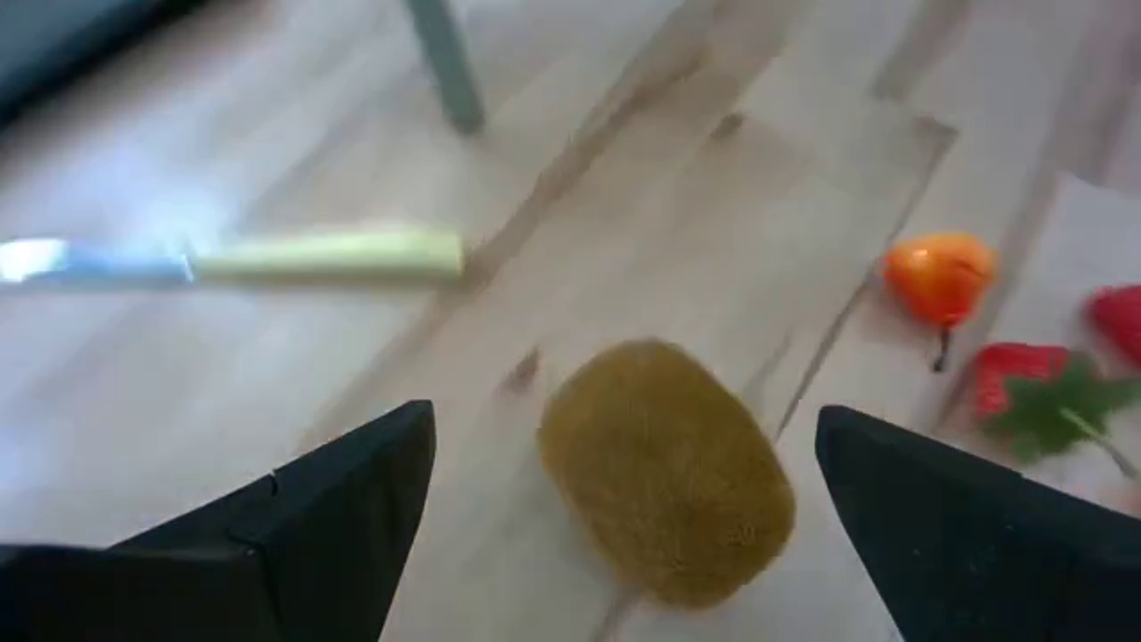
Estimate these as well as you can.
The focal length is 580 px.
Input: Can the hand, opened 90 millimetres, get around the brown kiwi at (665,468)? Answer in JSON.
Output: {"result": true}
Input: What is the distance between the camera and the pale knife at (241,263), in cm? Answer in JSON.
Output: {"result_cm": 22.2}
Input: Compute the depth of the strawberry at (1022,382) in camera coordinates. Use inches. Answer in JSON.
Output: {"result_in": 6.7}
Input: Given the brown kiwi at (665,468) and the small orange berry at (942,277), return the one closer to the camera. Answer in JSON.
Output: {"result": "brown kiwi"}
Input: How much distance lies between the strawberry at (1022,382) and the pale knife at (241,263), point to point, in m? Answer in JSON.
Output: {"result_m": 0.270}
